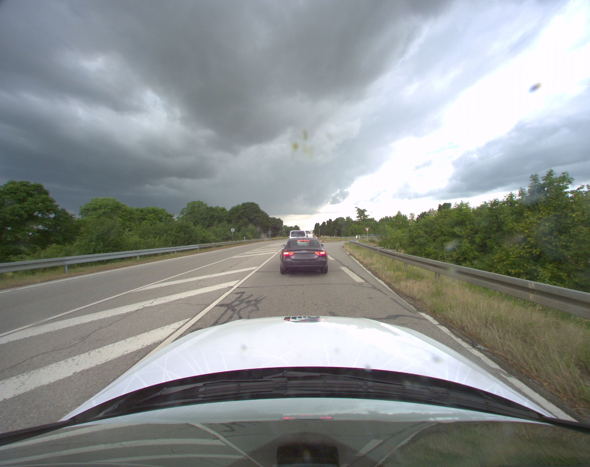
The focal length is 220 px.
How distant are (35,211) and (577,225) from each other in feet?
151

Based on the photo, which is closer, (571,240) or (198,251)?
(571,240)

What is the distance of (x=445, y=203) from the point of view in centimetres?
3115

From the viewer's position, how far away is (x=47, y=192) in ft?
94.1

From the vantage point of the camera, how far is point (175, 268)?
405 inches

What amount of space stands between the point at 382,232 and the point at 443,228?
11774 mm

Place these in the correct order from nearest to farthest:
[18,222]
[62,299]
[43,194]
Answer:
[62,299]
[18,222]
[43,194]

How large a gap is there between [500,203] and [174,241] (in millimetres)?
26804

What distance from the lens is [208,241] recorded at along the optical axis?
26.3 metres

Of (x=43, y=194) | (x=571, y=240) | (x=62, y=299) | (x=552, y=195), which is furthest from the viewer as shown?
(x=43, y=194)

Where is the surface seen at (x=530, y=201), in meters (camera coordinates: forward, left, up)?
(14.05, -14.70, 1.93)

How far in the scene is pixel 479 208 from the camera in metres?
20.5

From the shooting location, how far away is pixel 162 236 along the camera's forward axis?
63.6 ft

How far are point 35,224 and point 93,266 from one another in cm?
2655

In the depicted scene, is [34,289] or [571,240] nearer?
[34,289]

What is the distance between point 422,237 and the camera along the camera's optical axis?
2350 cm

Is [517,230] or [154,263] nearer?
[154,263]

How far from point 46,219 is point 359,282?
1599 inches

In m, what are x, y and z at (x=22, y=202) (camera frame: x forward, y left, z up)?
(25.62, 32.08, 3.36)

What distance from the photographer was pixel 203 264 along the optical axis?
11.7 m

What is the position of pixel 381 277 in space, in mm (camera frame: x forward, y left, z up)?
(7405, -2770, -1490)

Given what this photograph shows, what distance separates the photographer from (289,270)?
7.91 metres

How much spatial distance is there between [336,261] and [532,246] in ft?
39.7
